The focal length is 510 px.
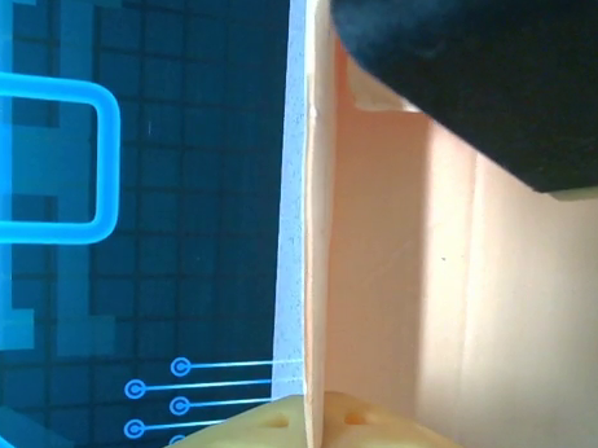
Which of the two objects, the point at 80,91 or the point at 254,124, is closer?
the point at 80,91

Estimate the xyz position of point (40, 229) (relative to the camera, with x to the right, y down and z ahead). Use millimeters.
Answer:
(-210, 5, 413)

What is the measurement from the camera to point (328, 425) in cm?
7.8

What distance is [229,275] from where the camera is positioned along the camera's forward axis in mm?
460

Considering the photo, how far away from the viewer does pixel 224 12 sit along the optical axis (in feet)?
1.446

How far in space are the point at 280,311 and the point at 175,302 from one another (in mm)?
94

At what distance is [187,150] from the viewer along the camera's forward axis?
1.447ft

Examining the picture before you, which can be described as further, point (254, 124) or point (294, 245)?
point (254, 124)

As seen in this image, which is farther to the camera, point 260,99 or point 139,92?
point 260,99

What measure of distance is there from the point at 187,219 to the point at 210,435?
15.09 inches

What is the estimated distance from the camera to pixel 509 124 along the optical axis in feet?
0.161

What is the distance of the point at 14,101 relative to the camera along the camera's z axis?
1.314ft

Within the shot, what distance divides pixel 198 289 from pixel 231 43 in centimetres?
21.8

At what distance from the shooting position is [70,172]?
0.416m

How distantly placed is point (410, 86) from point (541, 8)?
1.2 centimetres

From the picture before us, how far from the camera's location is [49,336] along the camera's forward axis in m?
0.420

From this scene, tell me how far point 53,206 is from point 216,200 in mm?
133

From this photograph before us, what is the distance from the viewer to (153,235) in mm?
438

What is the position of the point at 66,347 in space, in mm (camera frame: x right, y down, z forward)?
(-196, 105, 425)

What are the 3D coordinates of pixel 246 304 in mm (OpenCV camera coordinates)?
(-48, 75, 466)

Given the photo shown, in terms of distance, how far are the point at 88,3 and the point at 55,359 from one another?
294 mm
